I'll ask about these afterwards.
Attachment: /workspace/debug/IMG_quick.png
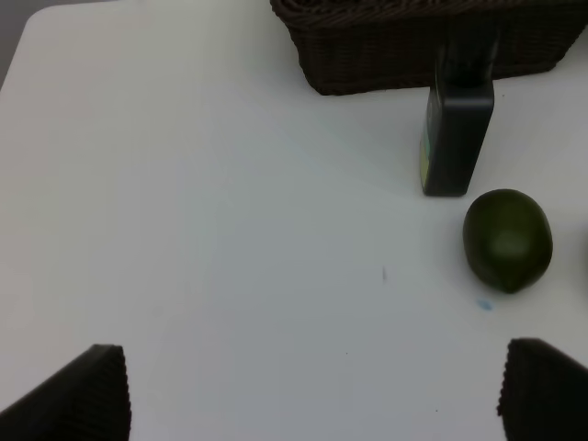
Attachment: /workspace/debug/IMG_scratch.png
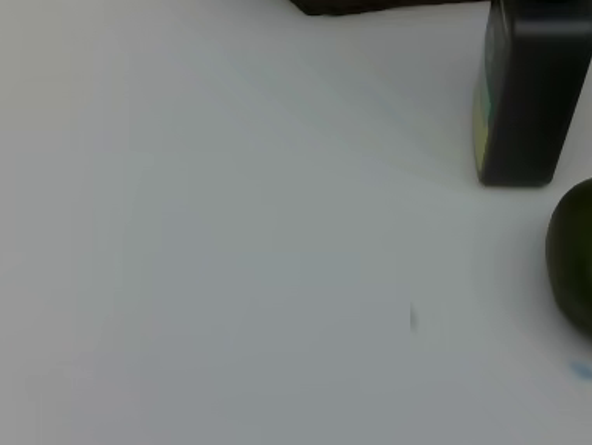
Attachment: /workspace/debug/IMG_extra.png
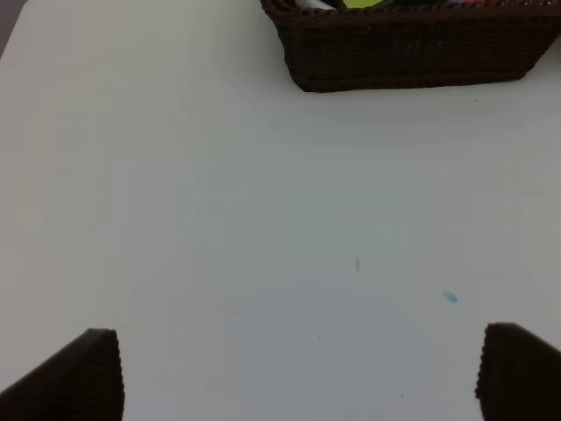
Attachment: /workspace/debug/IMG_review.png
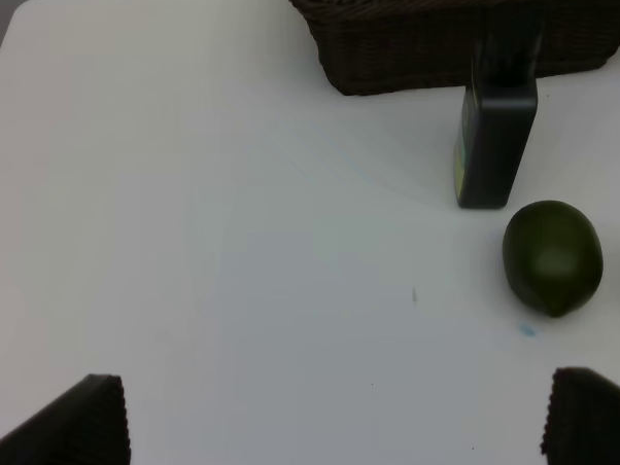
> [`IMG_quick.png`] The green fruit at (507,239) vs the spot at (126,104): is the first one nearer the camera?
yes
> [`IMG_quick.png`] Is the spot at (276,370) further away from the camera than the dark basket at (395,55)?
no
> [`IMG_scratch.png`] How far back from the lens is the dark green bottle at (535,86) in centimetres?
about 39.1 cm
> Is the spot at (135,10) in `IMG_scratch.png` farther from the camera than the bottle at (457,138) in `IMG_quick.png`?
yes
